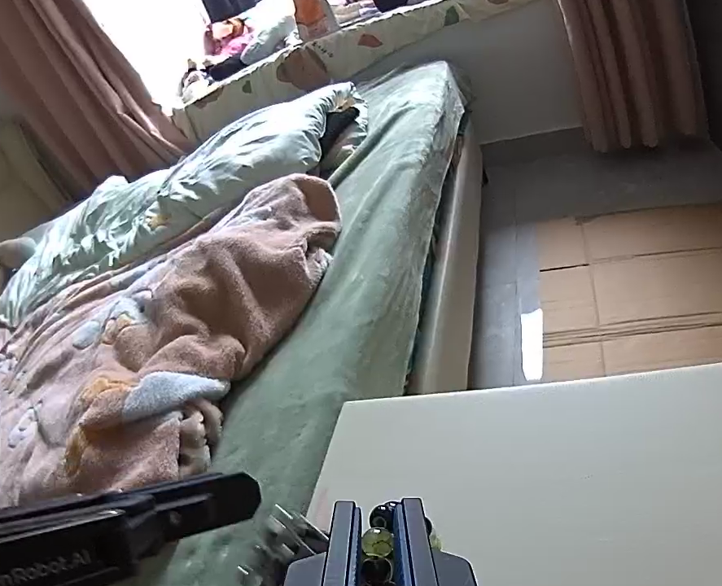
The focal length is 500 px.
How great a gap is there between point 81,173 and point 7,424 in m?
1.904

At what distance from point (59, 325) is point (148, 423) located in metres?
0.539

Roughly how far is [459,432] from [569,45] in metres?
1.387

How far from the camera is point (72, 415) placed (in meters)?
0.417

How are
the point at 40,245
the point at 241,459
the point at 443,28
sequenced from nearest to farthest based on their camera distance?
the point at 241,459 → the point at 40,245 → the point at 443,28

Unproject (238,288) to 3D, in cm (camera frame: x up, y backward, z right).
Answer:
(0.7, -54.2, -13.5)

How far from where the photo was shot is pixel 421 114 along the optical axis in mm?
1065

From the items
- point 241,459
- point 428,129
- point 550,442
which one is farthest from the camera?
point 428,129

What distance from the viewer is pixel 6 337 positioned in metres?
1.071

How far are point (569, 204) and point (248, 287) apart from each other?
1135 mm

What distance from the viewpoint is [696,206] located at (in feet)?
3.754

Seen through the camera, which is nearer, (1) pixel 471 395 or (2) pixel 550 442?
(2) pixel 550 442

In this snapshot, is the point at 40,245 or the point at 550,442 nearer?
the point at 550,442

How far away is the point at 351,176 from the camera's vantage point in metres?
0.881

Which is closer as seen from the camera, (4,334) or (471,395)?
(471,395)

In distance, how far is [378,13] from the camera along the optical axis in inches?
63.90

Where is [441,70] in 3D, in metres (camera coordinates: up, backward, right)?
(0.665, -1.366, 0.227)

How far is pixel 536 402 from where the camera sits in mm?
334

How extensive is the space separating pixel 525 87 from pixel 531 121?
0.429 ft

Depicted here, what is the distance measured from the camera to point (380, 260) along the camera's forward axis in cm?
61.3

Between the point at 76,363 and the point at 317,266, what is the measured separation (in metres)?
0.327

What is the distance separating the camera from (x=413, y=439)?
353 mm

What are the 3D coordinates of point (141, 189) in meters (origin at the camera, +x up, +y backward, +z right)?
(0.285, -1.186, -0.556)
